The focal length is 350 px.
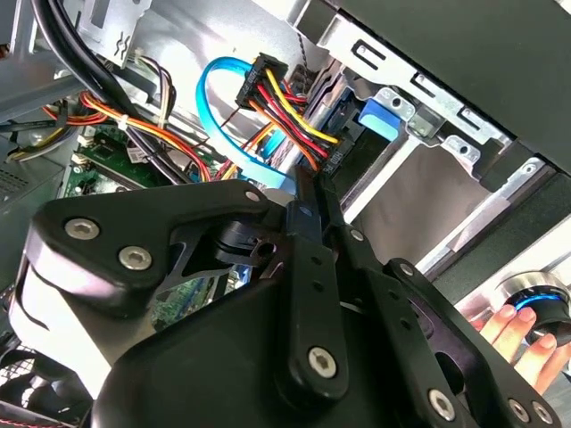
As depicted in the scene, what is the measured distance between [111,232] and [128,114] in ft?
0.532

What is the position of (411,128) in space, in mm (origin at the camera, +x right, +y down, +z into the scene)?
(52, -34, 145)

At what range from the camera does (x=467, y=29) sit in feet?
0.361

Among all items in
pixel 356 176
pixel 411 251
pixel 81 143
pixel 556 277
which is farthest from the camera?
pixel 556 277

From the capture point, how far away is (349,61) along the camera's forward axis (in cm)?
12.3

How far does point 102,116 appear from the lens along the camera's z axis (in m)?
0.267

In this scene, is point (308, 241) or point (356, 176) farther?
point (356, 176)

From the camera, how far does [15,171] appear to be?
30.6cm

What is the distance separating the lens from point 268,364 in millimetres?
67

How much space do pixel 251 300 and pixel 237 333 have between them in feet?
0.034

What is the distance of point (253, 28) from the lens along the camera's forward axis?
10.55 inches

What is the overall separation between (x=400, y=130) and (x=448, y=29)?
0.155ft

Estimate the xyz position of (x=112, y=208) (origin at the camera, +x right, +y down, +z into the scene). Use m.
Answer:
(-0.040, -0.001, 0.082)

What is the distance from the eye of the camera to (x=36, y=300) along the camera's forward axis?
2.98 inches

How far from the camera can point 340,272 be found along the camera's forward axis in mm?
113

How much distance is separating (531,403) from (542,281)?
0.344 meters

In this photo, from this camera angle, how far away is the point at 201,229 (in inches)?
3.89

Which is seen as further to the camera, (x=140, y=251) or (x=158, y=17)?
(x=158, y=17)

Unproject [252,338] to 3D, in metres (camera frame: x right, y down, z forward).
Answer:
(-0.007, 0.026, 0.071)

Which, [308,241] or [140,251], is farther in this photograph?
[308,241]

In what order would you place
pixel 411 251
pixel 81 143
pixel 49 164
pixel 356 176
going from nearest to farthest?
pixel 356 176
pixel 411 251
pixel 81 143
pixel 49 164

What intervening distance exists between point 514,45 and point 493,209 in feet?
0.214
